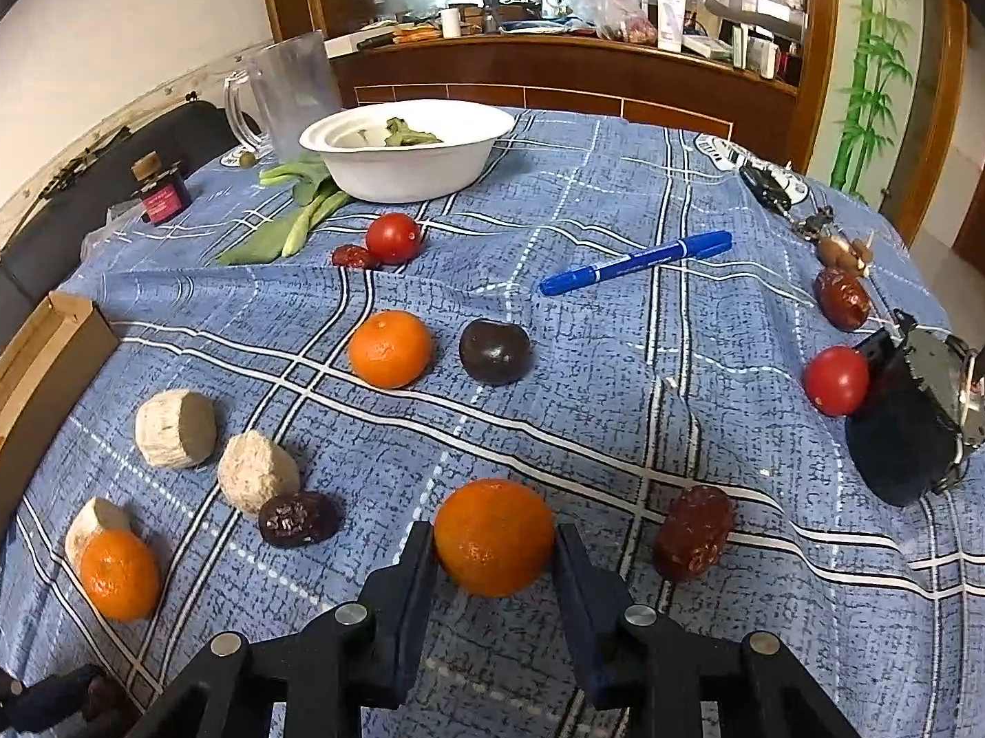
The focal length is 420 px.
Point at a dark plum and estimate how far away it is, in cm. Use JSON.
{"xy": [495, 352], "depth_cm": 15.4}
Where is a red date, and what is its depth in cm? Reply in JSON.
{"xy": [694, 532], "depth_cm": 10.8}
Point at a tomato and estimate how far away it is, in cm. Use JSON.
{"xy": [835, 381], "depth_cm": 13.2}
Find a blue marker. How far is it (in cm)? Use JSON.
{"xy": [634, 263], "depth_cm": 20.0}
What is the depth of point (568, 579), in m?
0.093
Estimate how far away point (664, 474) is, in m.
0.135
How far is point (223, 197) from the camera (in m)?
0.337
